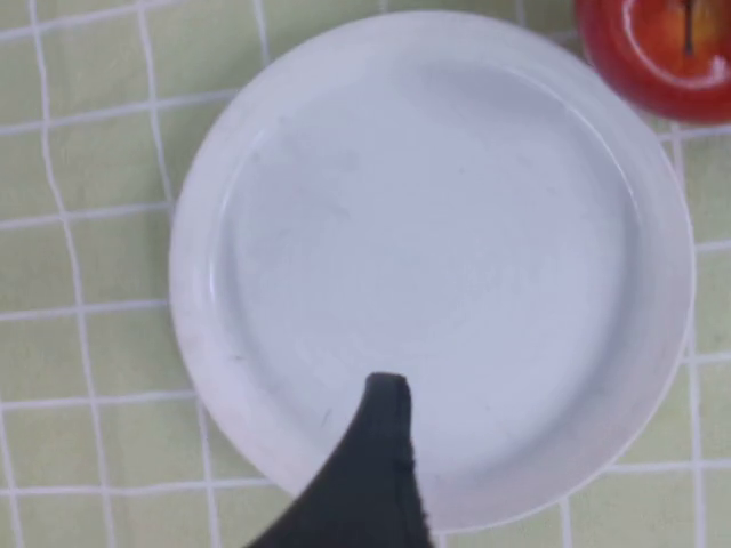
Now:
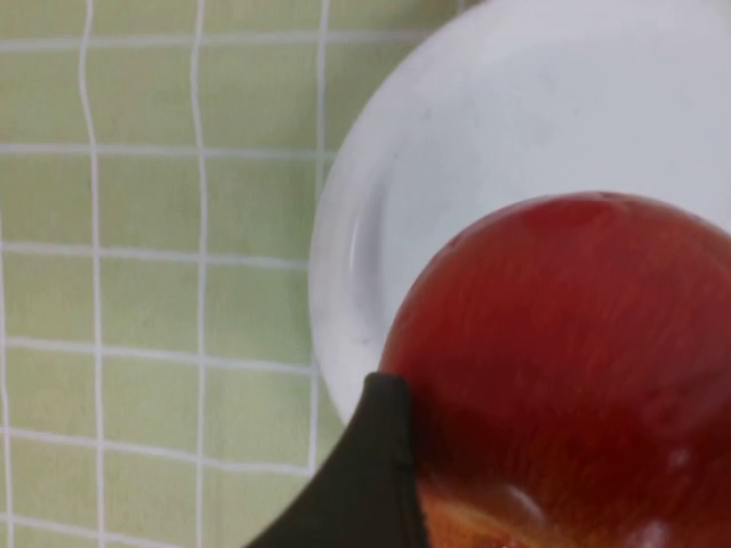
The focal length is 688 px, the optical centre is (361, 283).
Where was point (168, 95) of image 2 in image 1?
[27, 171]
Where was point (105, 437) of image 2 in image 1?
[16, 486]
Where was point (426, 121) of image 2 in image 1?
[251, 164]
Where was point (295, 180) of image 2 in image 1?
[151, 229]
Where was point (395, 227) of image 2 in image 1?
[242, 256]
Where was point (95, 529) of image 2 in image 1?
out of view
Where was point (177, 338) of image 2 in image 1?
[68, 385]
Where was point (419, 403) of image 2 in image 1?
moved
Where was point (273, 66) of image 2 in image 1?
[116, 134]
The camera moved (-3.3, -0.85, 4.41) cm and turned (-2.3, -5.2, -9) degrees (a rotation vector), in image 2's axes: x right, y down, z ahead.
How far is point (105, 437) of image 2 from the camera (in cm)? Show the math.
Match in image 1: (16, 486)
Lens distortion: small
Without the rotation = (16, 486) rotated by (2.3, 5.2, 9) degrees = (70, 400)
Parallax in y = 400 - 437 = -37 px
Pixels from centre = 400 - 283 = 117 px
Depth = (focal length · move down - pixels from centre · move ahead) / parallax = (688 · (-0.85) - 117 · 4.41) / (-37) = (-584.8 - 515.97) / (-37) = -1100.77 / (-37) = 29.8 cm
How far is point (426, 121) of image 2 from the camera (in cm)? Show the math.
Match in image 1: (251, 164)
Lens distortion: small
Without the rotation = (251, 164) rotated by (2.3, 5.2, 9) degrees = (335, 126)
Parallax in x = 335 - 426 = -91 px
Pixels from centre = 335 - 361 = -26 px
Depth = (focal length · move right - pixels from centre · move ahead) / parallax = (688 · (-3.3) - (-26) · 4.41) / (-91) = (-2270.4 - (-114.66)) / (-91) = -2155.74 / (-91) = 23.7 cm
